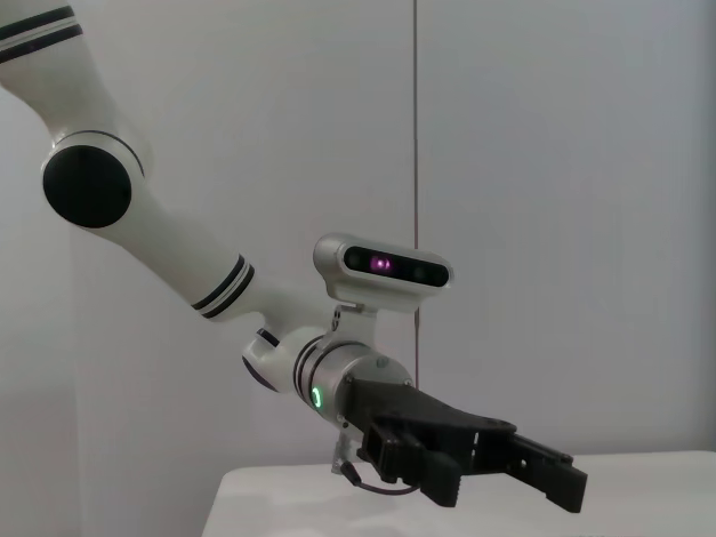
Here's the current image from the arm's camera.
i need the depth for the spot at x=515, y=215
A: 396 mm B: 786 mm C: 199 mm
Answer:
B: 786 mm
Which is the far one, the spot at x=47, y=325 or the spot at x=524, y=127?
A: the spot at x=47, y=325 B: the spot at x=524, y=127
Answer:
A: the spot at x=47, y=325
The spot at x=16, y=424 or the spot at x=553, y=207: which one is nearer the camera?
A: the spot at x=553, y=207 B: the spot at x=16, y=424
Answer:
A: the spot at x=553, y=207
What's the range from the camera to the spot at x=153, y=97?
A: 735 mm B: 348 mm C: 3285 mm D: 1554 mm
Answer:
A: 735 mm
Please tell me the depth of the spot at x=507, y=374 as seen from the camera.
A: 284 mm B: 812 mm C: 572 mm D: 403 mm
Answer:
B: 812 mm
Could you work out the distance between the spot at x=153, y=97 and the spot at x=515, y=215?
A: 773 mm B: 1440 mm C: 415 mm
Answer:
C: 415 mm
